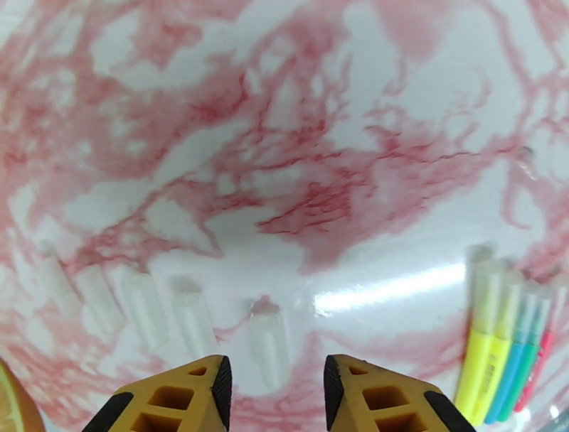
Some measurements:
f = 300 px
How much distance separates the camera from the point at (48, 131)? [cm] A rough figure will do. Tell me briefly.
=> Looking through the camera, the point at (48, 131) is about 11cm away.
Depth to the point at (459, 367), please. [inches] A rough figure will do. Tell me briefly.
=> From the viewpoint of this photo, the point at (459, 367) is 5in away.
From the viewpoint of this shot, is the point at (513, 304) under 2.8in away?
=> no
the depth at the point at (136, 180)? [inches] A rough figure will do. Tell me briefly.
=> The z-distance from the camera to the point at (136, 180) is 5in.
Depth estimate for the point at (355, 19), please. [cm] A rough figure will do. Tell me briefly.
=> From the lens, the point at (355, 19) is about 9cm away.
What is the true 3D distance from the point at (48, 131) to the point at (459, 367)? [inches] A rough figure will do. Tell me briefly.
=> Between the point at (48, 131) and the point at (459, 367), the distance is 10in.
